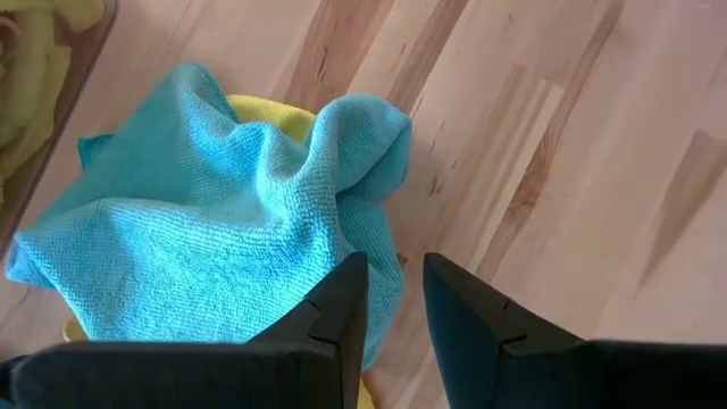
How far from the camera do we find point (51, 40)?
21.2 centimetres

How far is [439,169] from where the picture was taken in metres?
0.25

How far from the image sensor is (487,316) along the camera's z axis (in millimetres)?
67

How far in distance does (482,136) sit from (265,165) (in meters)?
0.15

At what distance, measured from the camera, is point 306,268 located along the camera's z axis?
15.2 centimetres

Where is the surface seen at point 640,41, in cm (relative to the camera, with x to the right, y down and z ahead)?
(19.1, -11.6, 25.4)

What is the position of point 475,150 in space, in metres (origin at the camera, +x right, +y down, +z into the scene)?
(0.074, -0.039, 0.247)

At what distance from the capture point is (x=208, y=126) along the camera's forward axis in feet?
0.60

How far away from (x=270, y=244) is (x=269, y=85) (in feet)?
0.46

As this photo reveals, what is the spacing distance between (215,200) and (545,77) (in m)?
0.23

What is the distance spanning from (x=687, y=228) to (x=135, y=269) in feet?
1.14

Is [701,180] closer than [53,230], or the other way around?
[53,230]

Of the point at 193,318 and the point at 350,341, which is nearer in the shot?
the point at 350,341

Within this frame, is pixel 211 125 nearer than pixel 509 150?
Yes

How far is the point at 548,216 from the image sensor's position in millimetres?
247

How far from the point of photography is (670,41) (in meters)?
0.26

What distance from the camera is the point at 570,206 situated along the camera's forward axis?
0.25 m
